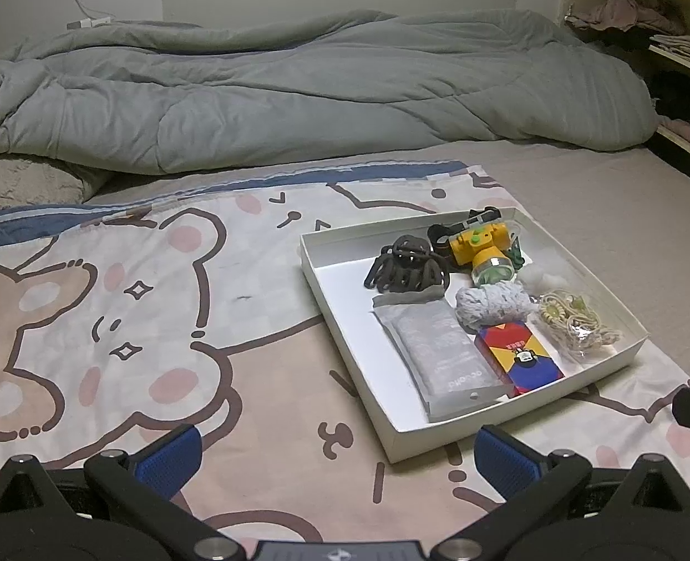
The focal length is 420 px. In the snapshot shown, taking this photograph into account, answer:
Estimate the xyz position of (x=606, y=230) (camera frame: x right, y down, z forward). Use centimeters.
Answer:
(47.6, -10.6, 64.7)

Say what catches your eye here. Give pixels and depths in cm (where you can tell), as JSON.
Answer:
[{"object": "shallow white tray", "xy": [339, 310]}, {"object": "cartoon bear blanket", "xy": [62, 327], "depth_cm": 40.8}]

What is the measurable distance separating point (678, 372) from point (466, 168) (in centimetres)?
47.3

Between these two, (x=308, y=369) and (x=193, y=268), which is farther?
(x=193, y=268)

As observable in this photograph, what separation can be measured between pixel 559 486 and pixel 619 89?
1333 millimetres

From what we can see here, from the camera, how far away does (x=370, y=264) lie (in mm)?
509

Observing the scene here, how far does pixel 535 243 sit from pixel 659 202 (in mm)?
570

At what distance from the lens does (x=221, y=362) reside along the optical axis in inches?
14.94

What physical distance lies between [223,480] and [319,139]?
630 millimetres

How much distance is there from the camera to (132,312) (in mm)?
428

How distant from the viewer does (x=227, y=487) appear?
10.95 inches

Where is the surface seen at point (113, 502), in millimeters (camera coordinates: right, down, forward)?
(-49, 45, 68)

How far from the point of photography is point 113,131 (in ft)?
2.008

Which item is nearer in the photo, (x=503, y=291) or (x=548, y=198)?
(x=503, y=291)

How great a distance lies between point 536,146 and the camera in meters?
0.916

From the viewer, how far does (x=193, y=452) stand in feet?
0.392

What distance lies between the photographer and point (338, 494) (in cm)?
28.2

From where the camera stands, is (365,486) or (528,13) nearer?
(365,486)
